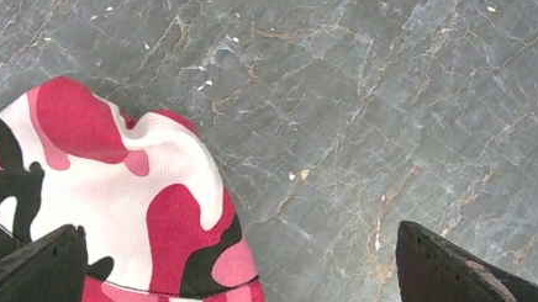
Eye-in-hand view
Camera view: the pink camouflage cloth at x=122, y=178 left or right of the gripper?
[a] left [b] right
[a]
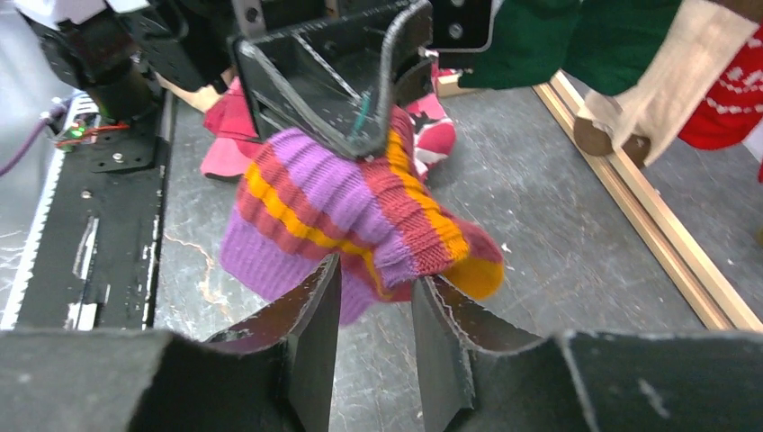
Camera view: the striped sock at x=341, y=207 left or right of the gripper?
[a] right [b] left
[b]
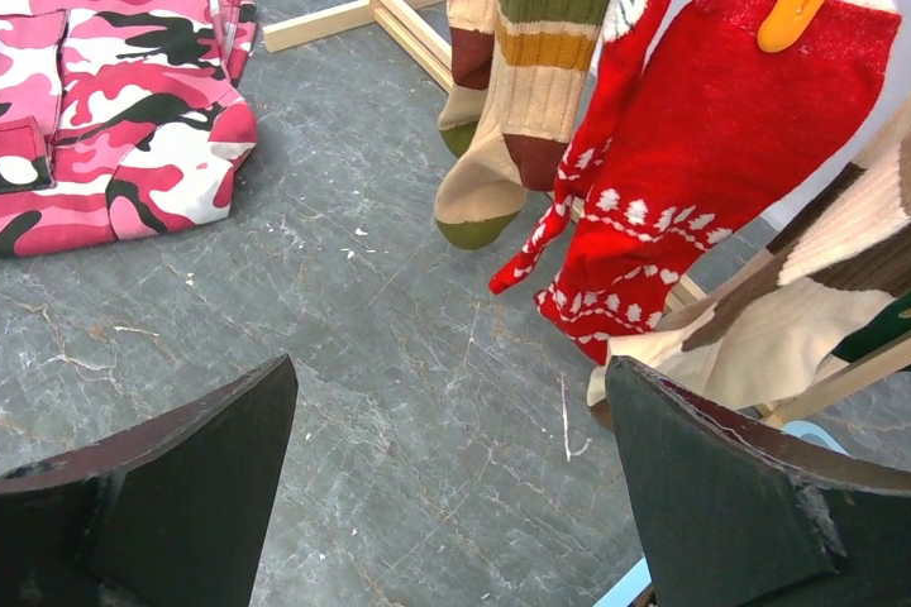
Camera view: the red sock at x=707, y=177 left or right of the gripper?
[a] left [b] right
[b]
